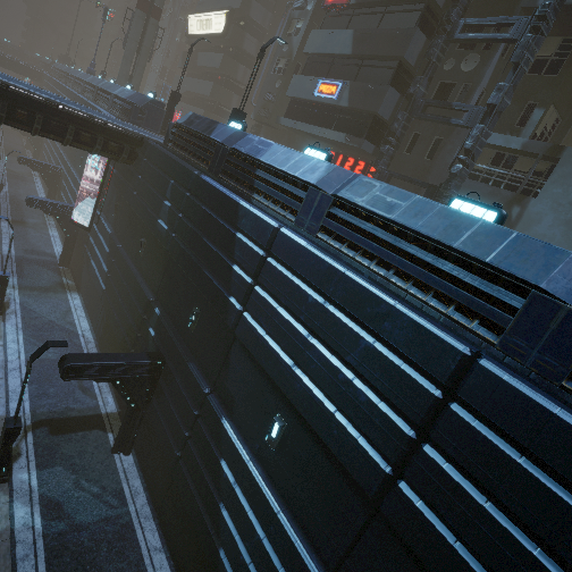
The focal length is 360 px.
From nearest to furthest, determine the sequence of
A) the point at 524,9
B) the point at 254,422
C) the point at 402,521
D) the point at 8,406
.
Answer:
1. the point at 402,521
2. the point at 254,422
3. the point at 8,406
4. the point at 524,9

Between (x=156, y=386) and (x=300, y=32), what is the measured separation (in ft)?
92.5

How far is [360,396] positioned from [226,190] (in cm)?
845

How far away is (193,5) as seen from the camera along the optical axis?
2217 inches

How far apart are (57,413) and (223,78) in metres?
37.5

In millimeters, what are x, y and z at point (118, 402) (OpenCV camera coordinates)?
(-8327, 5733, 17947)

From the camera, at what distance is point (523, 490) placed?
5.69m

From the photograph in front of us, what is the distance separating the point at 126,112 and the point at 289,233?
19.7 m

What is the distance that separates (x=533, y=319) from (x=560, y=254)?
1300mm

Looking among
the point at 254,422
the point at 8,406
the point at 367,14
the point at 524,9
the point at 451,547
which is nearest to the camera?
the point at 451,547

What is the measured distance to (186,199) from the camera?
582 inches

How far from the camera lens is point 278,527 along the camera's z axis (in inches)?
359

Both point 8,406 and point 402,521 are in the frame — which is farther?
point 8,406

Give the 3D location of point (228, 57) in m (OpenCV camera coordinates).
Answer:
(-6.21, -24.64, 37.84)

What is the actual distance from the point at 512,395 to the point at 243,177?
10.1 m

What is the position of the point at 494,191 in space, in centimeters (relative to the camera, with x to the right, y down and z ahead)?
(1026, -472, 1818)

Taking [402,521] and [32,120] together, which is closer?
[402,521]

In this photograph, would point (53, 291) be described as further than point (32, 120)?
Yes

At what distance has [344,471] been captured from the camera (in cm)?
819

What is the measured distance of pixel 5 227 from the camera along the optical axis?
29.1 meters

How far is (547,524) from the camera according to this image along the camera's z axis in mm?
5454

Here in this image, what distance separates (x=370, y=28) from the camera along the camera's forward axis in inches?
825

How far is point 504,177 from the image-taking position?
1884 cm
